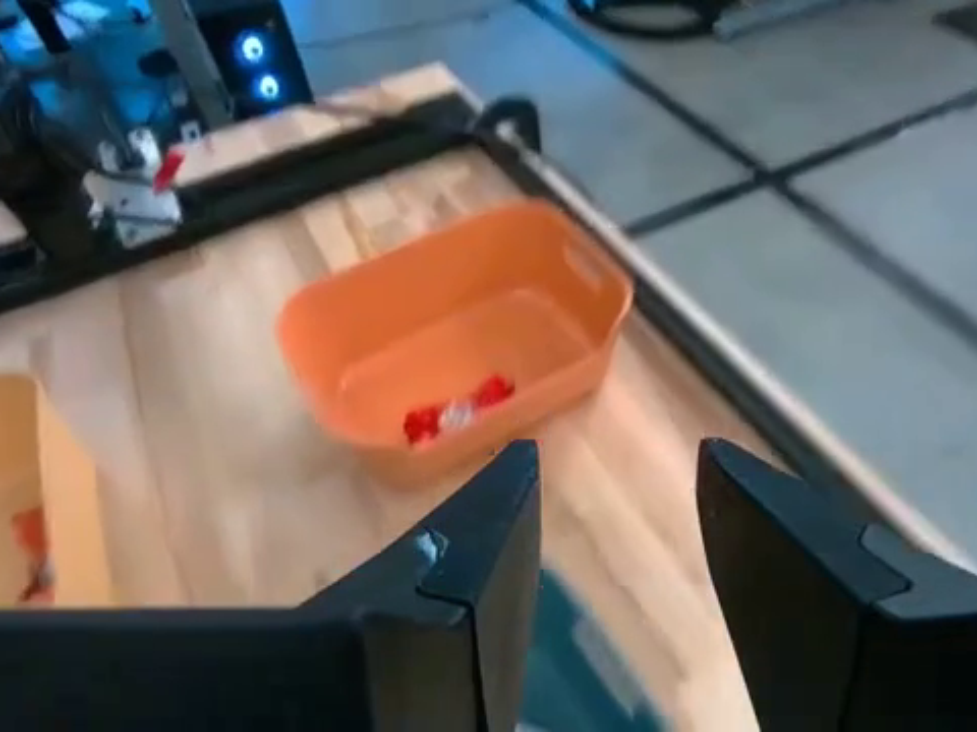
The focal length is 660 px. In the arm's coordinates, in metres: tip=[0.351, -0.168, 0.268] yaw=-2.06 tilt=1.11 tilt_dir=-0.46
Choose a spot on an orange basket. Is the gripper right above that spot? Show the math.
Orange basket: at (458, 334)
Going straight down, the gripper lands: below the image
Gap right in the image: about -0.113 m
Gap up in the image: about 0.292 m
Image right, in the arm's axes = (cos(yaw), sin(yaw)) = (cos(-2.06), sin(-2.06)) = (-0.470, -0.883)
Image up, in the arm's axes = (-sin(yaw), cos(yaw)) = (0.883, -0.470)
Move = gap right * image right + gap up * image up = -0.113 * (-0.470, -0.883) + 0.292 * (0.883, -0.470) = (0.311, -0.037) m
Target = tip + move = (0.351, -0.168) + (0.311, -0.037) = (0.662, -0.205) m
Length of the move = sqrt(0.311^2 + (-0.037)^2) = 0.313 m
Lined up (within 0.02 m)? 0.313 >= 0.02, so no
